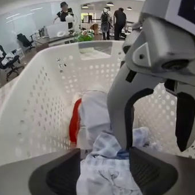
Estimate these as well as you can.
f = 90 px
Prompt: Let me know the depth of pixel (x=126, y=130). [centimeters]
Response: 12 centimeters

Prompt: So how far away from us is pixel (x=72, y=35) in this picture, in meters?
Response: 1.32 meters

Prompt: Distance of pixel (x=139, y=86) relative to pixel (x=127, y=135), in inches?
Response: 3 inches

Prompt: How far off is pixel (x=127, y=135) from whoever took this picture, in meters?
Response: 0.12 meters

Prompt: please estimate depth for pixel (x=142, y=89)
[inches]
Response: 4 inches

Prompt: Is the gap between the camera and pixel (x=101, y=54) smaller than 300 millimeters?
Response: no

